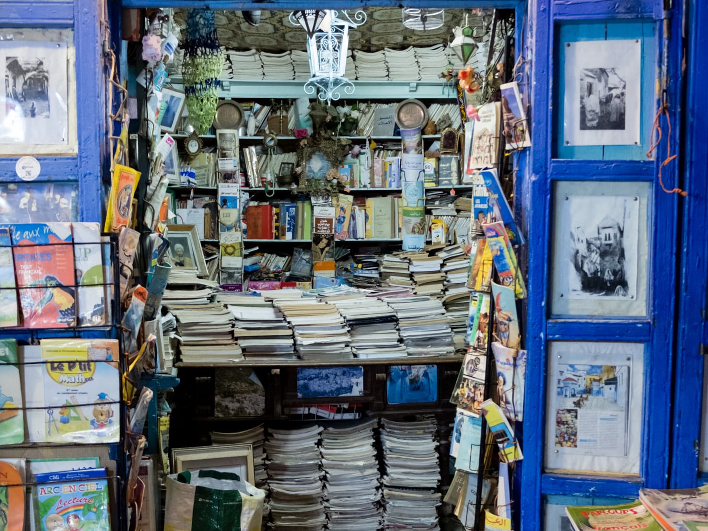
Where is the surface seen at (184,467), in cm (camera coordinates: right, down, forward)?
(-88, 105, 379)

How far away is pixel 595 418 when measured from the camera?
276 cm

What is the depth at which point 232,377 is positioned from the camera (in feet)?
13.8

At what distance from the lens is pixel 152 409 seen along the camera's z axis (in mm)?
3532

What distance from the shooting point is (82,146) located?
2636 mm

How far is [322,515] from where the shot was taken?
165 inches

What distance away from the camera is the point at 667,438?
2729mm

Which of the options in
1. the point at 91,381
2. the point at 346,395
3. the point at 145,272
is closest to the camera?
the point at 91,381

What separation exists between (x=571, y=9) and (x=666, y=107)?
483mm

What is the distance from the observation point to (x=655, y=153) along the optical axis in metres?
2.68

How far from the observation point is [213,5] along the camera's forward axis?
276cm

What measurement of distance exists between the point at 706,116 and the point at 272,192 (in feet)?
13.2

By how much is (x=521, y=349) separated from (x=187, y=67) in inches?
110

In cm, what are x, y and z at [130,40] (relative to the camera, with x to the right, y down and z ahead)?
(-88, -89, 291)

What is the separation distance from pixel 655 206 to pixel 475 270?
708 millimetres

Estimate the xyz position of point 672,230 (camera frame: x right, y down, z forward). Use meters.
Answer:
(1.15, -0.12, 2.70)

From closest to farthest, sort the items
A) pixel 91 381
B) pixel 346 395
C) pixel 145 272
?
pixel 91 381 < pixel 145 272 < pixel 346 395

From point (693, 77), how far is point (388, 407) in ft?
8.04

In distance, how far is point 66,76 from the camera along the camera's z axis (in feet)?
8.73

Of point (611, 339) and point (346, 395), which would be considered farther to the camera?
point (346, 395)

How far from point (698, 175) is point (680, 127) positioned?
0.19m

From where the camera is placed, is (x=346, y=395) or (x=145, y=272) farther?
(x=346, y=395)
